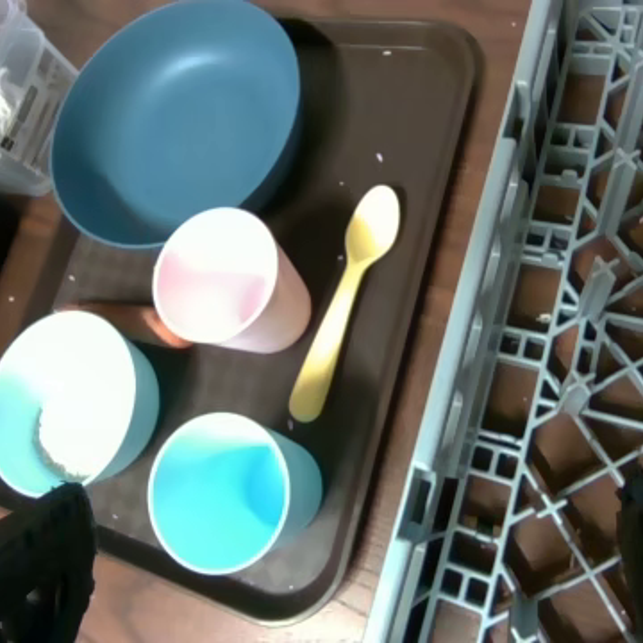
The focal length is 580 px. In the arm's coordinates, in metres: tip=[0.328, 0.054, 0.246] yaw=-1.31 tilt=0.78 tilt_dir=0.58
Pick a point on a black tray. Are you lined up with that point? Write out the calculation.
Black tray: at (388, 70)
Spot straight below the gripper: (476, 511)
Error right in the image: about -0.045 m
Error up in the image: about 0.303 m
Image right, in the arm's axes = (cos(yaw), sin(yaw)) = (cos(-1.31), sin(-1.31)) = (0.258, -0.966)
Image up, in the arm's axes = (-sin(yaw), cos(yaw)) = (0.966, 0.258)
Move = error right * image right + error up * image up = -0.045 * (0.258, -0.966) + 0.303 * (0.966, 0.258) = (0.281, 0.122) m
New position = tip + move = (0.328, 0.054) + (0.281, 0.122) = (0.609, 0.176) m
Length of the move = sqrt(0.281^2 + 0.122^2) = 0.306 m
Lined up (within 0.02 m)? 0.306 >= 0.02, so no
